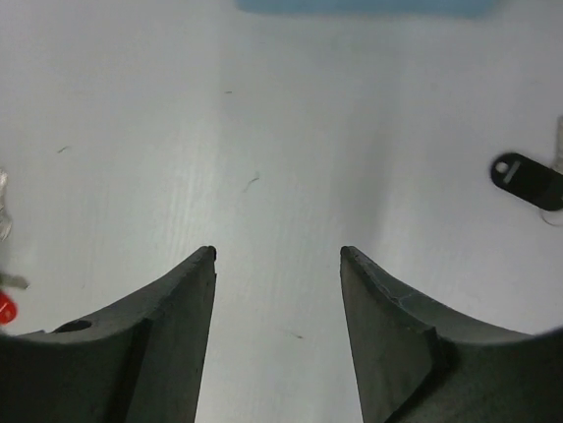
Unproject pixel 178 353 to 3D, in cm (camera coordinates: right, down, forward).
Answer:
(-2.6, 3.6, 9.6)

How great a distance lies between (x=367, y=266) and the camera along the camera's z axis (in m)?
0.120

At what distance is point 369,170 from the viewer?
0.238 m

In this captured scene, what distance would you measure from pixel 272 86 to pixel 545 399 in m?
0.222

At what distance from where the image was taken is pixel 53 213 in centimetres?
27.6

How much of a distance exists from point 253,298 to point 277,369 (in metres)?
0.055

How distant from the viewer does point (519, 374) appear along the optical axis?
0.045m

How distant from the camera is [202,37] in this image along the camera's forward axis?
0.238 meters

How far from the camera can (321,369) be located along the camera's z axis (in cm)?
26.8

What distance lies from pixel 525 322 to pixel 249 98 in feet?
0.739

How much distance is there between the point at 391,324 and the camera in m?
0.084

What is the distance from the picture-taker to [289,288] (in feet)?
0.855

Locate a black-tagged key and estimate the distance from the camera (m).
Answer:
[534,179], 0.222 m

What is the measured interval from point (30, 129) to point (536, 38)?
1.068 feet

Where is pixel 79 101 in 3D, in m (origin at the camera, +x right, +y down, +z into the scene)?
(-0.137, -0.074, 0.258)

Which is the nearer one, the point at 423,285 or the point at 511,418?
the point at 511,418

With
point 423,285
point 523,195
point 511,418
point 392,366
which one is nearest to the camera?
point 511,418

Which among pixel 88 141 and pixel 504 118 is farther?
pixel 88 141
